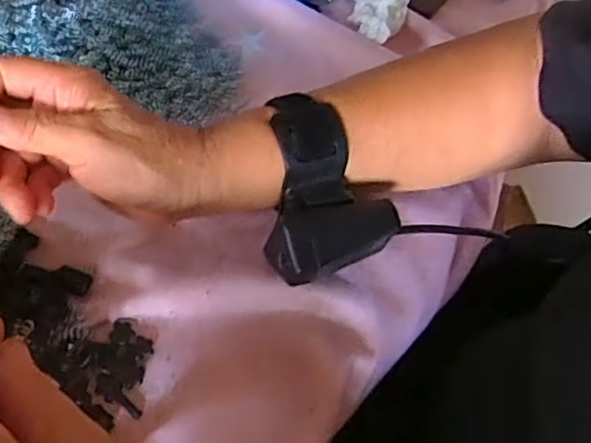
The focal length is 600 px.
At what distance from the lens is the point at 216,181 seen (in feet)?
0.99

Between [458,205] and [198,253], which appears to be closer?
[198,253]

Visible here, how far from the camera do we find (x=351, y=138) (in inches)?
12.93

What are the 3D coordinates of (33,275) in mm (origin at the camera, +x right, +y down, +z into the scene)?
(-148, 31, 327)

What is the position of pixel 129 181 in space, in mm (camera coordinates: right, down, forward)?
(-80, -19, 279)

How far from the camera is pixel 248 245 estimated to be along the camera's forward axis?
0.37 metres

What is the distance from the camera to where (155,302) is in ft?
1.11

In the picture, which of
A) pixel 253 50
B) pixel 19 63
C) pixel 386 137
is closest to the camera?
pixel 19 63

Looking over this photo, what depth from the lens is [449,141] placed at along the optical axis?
0.35 meters

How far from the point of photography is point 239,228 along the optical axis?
37.0 cm

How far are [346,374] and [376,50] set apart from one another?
23.7 cm

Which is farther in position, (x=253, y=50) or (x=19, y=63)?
(x=253, y=50)

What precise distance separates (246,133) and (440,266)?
14.4cm

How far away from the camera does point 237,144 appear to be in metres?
0.30

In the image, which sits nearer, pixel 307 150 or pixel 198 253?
pixel 307 150

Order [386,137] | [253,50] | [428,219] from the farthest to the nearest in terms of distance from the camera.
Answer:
[253,50]
[428,219]
[386,137]

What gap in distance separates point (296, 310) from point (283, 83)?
0.17m

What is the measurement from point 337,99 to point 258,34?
15.4 centimetres

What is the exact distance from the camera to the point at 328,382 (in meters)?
0.33

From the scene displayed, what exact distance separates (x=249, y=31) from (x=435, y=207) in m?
0.19

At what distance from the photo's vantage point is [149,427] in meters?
0.32

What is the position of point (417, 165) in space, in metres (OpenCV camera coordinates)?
(0.066, -0.033, 0.354)

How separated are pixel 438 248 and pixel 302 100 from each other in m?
0.12
